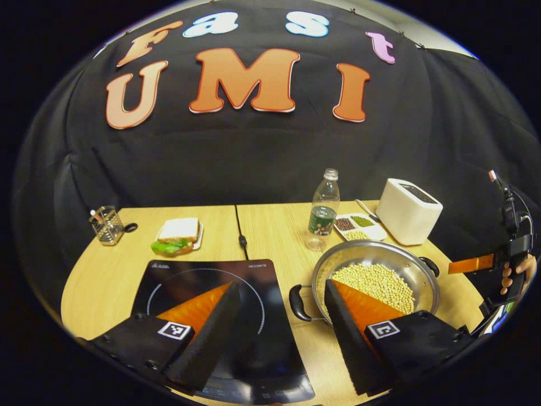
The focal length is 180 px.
From this vantage point, how far off is pixel <164, 278>, in centimetres? No need to be exact.
28 centimeters.

From this vantage point, how far off is pixel <319, 173>, in centimetres? No need to be exact.
65 centimeters.

From this vantage point, how far off is pixel <419, 269>, in centimetres? No need to be exact.
27 centimeters.

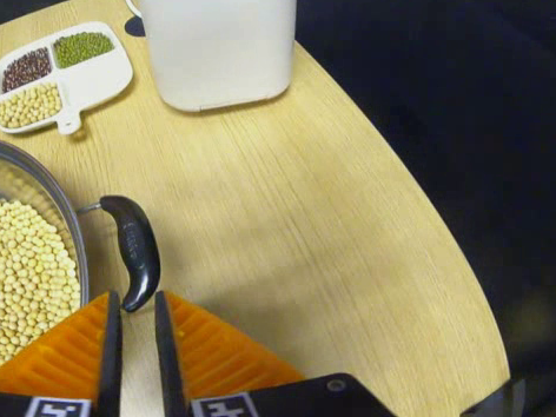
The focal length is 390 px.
From this vantage point, how far off is pixel <303, 101>, in centimetres? No need to be exact.
34 centimeters.

From this vantage point, how far off is pixel <390, 6>, in centimetres? No need to be exact.
61 centimeters.

From this vantage point, how far off is pixel <103, 187>, in centimetres? No need to be exact.
27 centimeters.

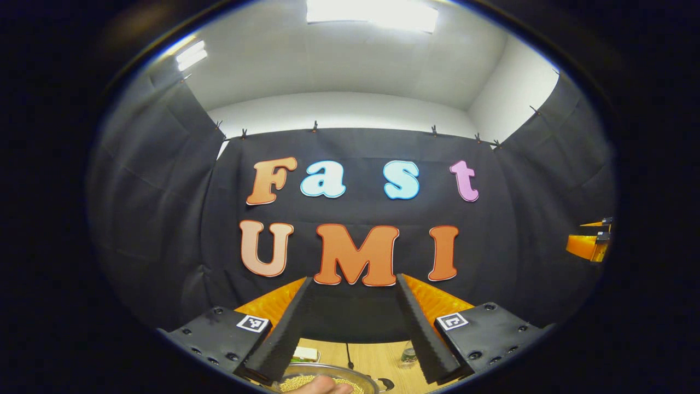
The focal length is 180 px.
From this vantage point, how far off is pixel <431, 269>, in centimetres? No need to be exact.
62 centimeters.

From this vantage point, how far off is pixel <280, 261>, in centimetres? No need to be exact.
70 centimeters.

From this vantage point, how far off is pixel <277, 126>, in centimetres? No need to be exact.
182 centimeters.

